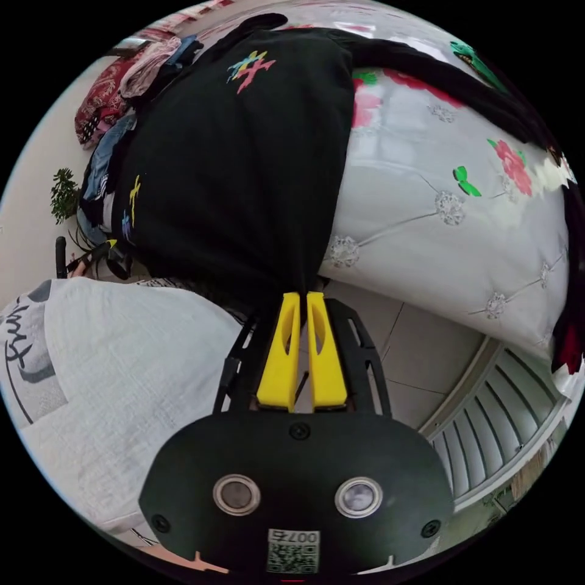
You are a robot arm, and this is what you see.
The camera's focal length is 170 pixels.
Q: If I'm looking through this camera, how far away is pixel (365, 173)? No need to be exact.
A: approximately 13 centimeters
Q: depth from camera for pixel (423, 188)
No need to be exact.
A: approximately 11 centimeters
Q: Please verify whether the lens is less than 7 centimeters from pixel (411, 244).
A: no
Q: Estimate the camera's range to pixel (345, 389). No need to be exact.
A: approximately 6 centimeters
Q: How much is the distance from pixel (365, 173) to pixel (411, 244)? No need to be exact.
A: approximately 8 centimeters
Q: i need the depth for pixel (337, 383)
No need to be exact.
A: approximately 6 centimeters
